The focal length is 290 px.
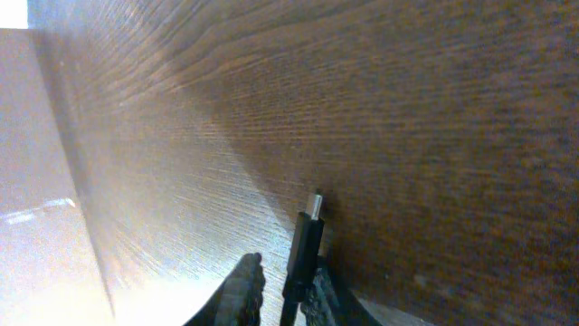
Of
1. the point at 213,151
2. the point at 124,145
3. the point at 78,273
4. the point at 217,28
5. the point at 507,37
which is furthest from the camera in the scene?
the point at 78,273

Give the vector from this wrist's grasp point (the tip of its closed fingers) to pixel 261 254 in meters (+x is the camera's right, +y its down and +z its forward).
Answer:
(-0.010, 0.004, 0.030)

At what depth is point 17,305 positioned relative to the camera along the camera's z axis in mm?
686

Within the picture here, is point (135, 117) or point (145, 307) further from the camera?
point (145, 307)

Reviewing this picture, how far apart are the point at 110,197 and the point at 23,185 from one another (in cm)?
49.8

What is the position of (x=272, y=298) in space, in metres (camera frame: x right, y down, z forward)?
(-0.006, 0.059, 0.126)

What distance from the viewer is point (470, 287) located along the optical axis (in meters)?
0.063

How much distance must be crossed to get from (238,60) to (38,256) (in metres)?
0.877

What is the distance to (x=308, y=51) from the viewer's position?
3.21 inches

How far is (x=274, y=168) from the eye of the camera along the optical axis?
10.5 cm

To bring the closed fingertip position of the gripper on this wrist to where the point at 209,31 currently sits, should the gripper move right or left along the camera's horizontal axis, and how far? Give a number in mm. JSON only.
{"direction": "left", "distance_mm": 30}

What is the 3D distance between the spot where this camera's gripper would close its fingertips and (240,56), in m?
0.075

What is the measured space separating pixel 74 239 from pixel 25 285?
5.28 inches

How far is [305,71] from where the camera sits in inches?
3.31

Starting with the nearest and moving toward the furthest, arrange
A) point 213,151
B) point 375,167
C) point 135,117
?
point 375,167 < point 213,151 < point 135,117

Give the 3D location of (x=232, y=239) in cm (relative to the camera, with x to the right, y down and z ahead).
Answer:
(-2.6, 3.7, 14.2)

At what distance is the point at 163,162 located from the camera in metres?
0.190

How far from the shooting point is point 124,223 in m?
0.338

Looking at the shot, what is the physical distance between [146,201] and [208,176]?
12.9cm

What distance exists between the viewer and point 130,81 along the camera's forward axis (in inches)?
7.96

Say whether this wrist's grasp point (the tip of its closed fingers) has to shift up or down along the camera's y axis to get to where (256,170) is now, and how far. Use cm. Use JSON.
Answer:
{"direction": "up", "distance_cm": 3.2}

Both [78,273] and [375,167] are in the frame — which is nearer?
[375,167]

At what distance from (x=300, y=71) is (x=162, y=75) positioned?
0.106m

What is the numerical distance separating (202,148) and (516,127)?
0.124m

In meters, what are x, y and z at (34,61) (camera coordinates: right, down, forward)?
(-0.580, -0.232, 0.669)

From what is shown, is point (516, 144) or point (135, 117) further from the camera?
point (135, 117)

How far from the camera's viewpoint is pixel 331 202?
88mm
